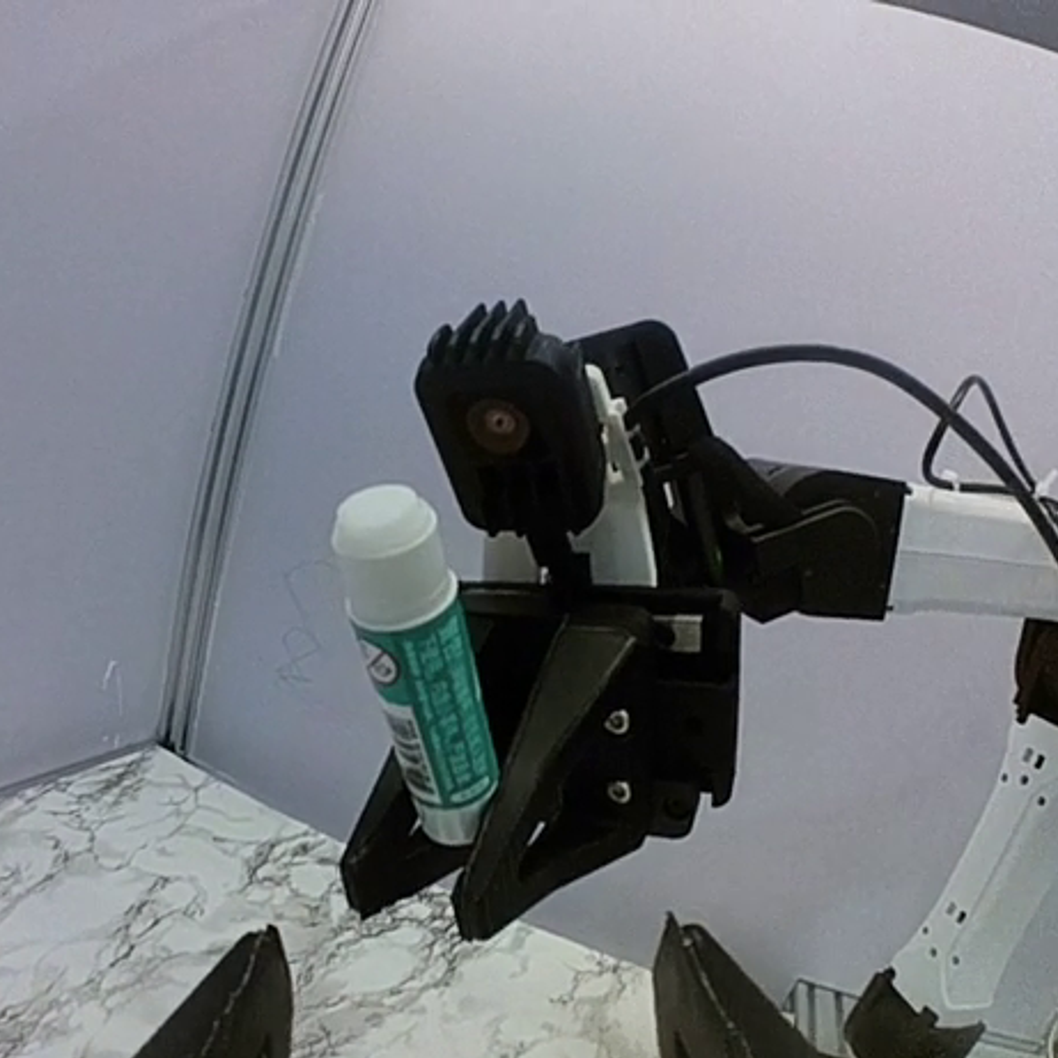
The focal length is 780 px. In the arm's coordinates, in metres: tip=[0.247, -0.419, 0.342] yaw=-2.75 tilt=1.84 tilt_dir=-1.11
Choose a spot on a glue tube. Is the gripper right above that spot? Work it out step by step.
Glue tube: pixel (402, 607)
Going straight down, the gripper lands: below the picture
Error right in the picture ≈ -0.022 m
Error up in the picture ≈ 0.041 m
Picture right, in the arm's axes = (cos(yaw), sin(yaw)) = (cos(-2.75), sin(-2.75)) = (-0.924, -0.382)
Picture up, in the arm's axes = (-sin(yaw), cos(yaw)) = (0.382, -0.924)
Move = error right * picture right + error up * picture up = -0.022 * (-0.924, -0.382) + 0.041 * (0.382, -0.924) = (0.036, -0.029) m
Goal = tip + move = (0.247, -0.419) + (0.036, -0.029) = (0.283, -0.448) m
Length of the move = sqrt(0.036^2 + (-0.029)^2) = 0.046 m
Lined up (within 0.02 m)? 0.046 >= 0.02, so no
